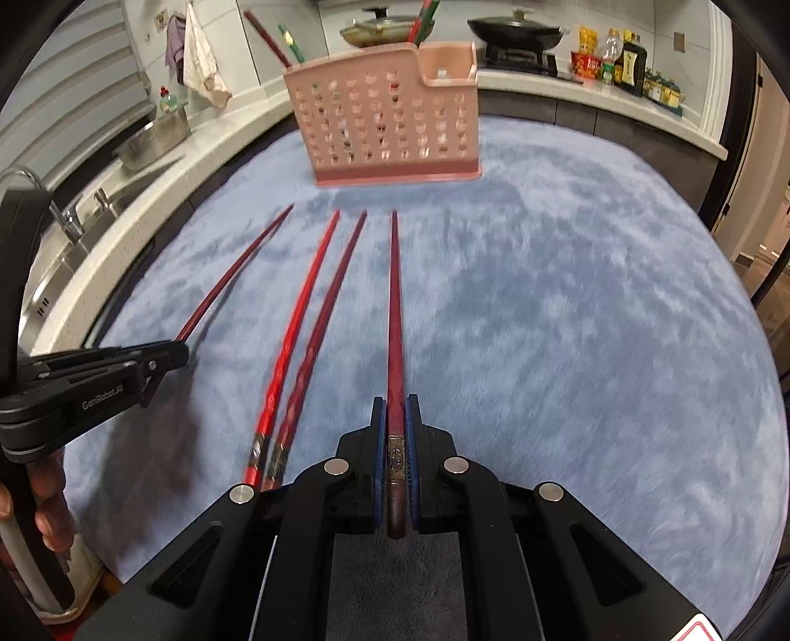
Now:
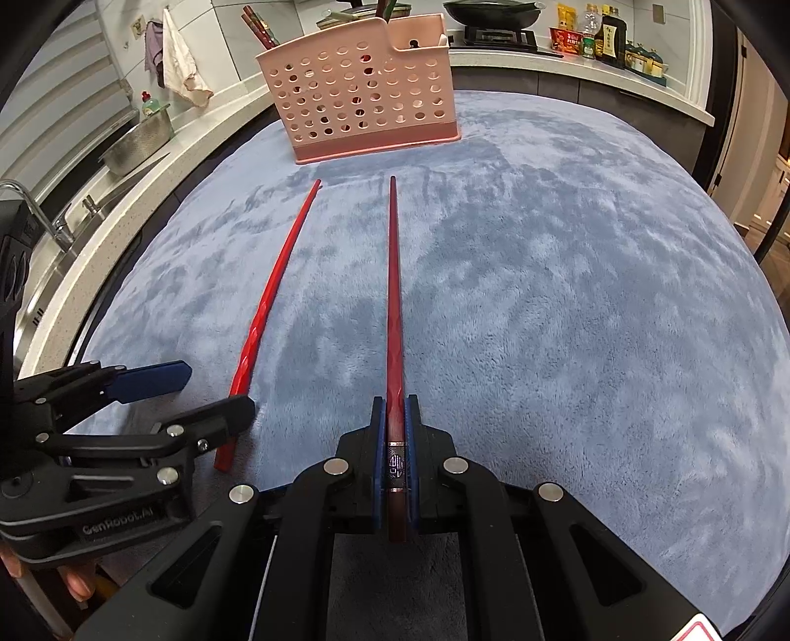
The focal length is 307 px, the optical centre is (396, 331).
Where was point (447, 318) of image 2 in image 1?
[461, 374]
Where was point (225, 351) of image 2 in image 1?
[246, 386]
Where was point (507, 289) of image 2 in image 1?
[519, 348]
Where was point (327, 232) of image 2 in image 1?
[347, 271]
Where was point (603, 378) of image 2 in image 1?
[596, 438]
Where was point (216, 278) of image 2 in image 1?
[235, 306]
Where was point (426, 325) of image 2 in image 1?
[442, 380]
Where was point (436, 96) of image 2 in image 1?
[461, 132]
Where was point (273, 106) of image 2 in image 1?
[292, 117]
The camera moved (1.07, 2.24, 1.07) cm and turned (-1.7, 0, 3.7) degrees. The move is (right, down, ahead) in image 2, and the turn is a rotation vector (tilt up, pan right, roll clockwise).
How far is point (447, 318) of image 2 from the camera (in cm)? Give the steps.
Same point in image 1: (461, 374)
Lens distortion: small
Without the rotation = (461, 374) rotated by (1.7, 0, -3.7) degrees = (463, 360)
Parallax in y = 360 − 318 = 42 px
Pixels from centre = 360 − 331 = 29 px
Depth = (focal length × move down − pixels from centre × move ahead) ÷ parallax = (307 × 2.24 − 29 × 1.07) ÷ 42 = (687.68 − 31.03) ÷ 42 = 656.65 ÷ 42 = 15.6 cm
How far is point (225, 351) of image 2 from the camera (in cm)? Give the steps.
Same point in image 1: (246, 386)
Lens distortion: too large to triangulate
Estimated depth ≈ 16.2 cm
